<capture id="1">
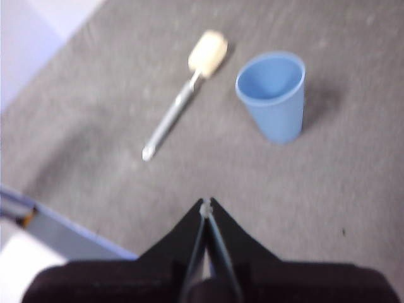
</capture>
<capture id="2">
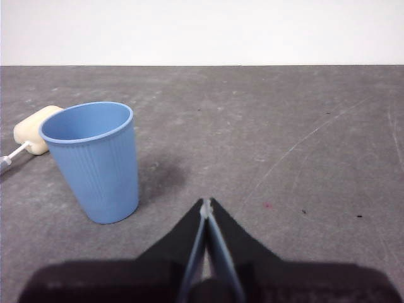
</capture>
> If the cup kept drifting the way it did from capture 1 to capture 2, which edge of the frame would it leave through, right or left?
left
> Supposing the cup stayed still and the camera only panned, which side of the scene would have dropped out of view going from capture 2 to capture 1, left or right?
right
